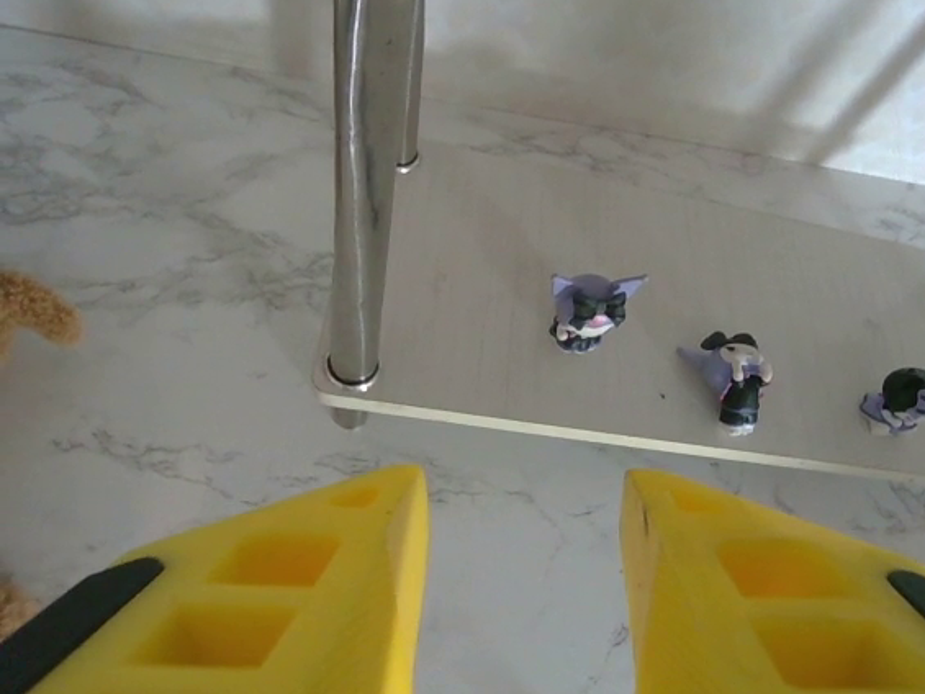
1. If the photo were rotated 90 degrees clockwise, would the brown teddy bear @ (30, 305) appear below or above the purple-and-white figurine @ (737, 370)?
above
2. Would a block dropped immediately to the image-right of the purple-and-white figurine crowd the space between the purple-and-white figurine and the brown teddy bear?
no
